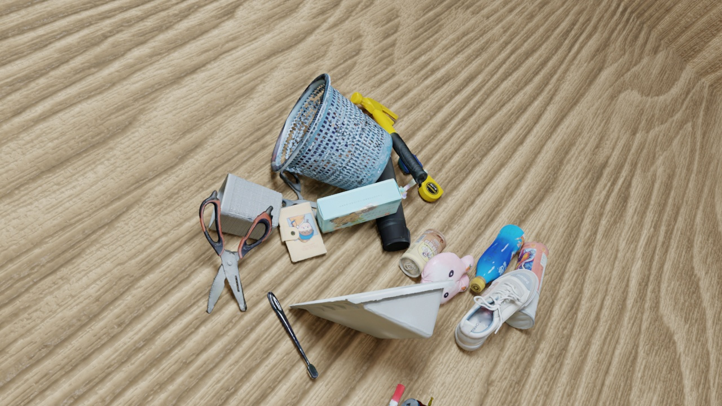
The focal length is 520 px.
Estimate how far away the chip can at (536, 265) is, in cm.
123.0
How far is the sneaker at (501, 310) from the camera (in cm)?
111.0
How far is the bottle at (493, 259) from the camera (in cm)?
122.9
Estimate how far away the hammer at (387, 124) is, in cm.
122.6
